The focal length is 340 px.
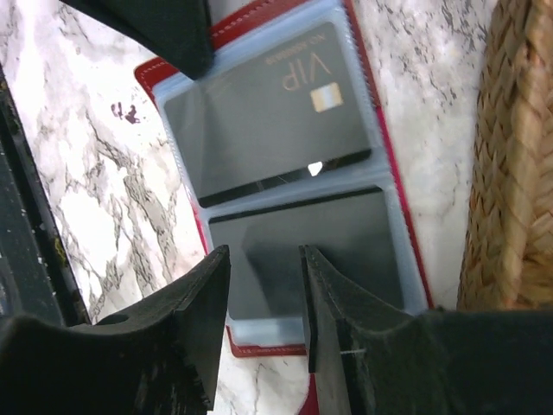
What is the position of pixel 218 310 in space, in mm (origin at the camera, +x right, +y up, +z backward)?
(-22, -36, -121)

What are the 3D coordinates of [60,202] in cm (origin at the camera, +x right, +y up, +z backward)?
(-14.5, 0.5, -22.2)

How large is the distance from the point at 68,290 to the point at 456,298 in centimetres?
24.7

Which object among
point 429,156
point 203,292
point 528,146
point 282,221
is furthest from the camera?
point 282,221

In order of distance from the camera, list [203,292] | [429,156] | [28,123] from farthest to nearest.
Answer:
1. [28,123]
2. [429,156]
3. [203,292]

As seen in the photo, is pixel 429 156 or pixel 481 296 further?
pixel 429 156

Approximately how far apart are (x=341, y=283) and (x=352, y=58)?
8.5 centimetres

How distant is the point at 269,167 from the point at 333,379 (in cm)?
9.6

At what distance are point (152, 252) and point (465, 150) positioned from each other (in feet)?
0.55

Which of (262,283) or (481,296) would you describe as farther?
(262,283)

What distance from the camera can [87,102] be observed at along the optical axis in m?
0.20

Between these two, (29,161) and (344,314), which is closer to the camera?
(344,314)

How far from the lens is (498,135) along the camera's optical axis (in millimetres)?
87

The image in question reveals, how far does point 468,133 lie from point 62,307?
10.81 inches

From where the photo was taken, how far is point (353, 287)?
0.316ft

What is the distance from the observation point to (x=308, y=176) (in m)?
0.14

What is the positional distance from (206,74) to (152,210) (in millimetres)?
84

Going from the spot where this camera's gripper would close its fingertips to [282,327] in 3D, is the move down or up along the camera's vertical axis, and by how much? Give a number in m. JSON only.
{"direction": "down", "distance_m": 0.038}

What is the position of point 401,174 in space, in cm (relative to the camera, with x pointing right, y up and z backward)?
(5.0, 1.5, -13.9)

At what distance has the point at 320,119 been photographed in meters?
0.14

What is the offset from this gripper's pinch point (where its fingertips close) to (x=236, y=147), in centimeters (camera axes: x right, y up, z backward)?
(-1.3, 4.8, -0.3)

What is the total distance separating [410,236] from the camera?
14.0cm

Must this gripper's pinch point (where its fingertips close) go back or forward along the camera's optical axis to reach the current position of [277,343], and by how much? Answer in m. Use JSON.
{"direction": "forward", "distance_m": 0.020}

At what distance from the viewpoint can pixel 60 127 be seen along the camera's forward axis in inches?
8.34

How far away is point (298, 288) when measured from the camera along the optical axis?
0.522 feet

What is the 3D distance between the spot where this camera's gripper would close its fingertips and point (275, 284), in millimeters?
21

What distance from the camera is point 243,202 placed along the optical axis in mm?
159
